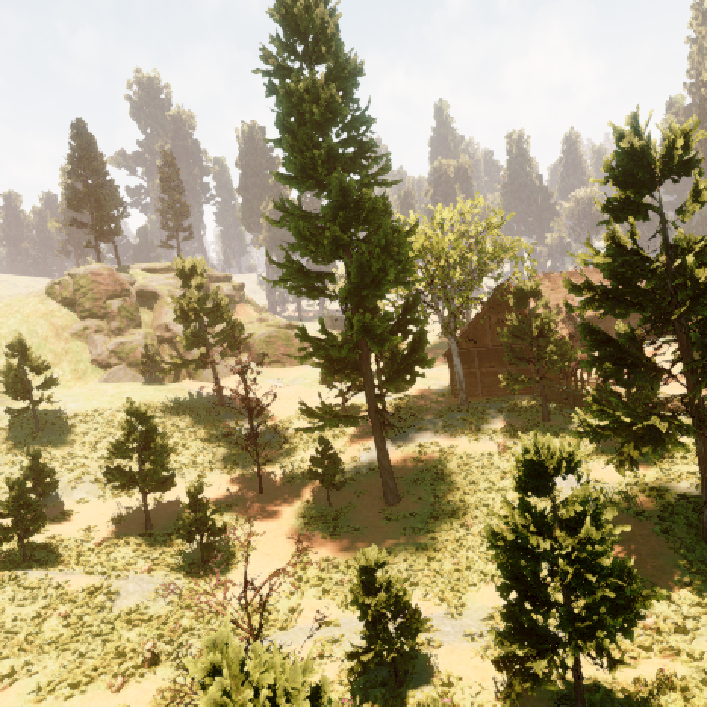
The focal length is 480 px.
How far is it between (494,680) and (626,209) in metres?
14.1

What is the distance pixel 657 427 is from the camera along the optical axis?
1442 cm

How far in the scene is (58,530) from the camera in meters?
23.9

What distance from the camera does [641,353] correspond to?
1643 cm

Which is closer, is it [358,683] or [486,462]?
[358,683]

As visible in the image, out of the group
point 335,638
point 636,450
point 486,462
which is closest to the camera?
point 636,450

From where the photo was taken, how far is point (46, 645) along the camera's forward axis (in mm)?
15431

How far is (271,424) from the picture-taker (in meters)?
36.3

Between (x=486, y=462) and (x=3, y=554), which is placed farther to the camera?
(x=486, y=462)

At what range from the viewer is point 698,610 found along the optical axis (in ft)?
43.7

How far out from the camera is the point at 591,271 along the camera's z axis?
166 ft

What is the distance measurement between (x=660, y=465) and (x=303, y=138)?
21.0 meters

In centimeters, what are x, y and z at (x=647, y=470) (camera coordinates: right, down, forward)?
(1312, 513, 2123)

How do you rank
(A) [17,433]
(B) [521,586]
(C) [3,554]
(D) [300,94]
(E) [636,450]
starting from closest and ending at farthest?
(B) [521,586], (E) [636,450], (D) [300,94], (C) [3,554], (A) [17,433]

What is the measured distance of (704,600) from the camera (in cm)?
1359

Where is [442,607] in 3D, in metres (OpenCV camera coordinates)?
(3.05, 8.50, 16.60)

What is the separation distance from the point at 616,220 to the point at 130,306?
42570 millimetres

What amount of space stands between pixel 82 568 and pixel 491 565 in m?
16.2

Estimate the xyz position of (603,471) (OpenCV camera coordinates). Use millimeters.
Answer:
(11505, 5357, 21978)

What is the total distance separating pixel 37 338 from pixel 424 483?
1450 inches

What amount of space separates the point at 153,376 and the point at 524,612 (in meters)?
38.2

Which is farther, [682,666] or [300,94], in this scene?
[300,94]

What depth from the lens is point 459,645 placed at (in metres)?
13.6
